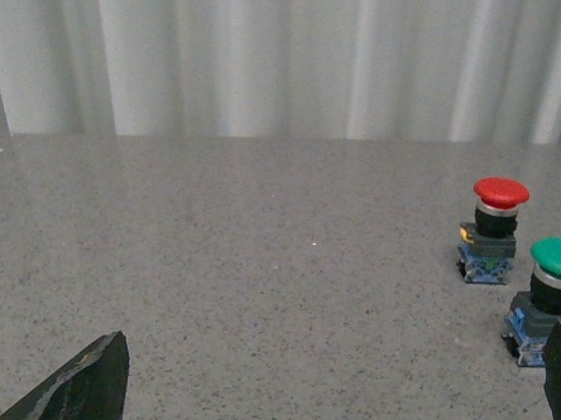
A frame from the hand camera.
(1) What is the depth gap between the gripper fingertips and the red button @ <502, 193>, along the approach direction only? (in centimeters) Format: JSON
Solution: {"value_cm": 24.6}
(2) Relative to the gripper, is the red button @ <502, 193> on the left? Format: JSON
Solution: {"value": false}
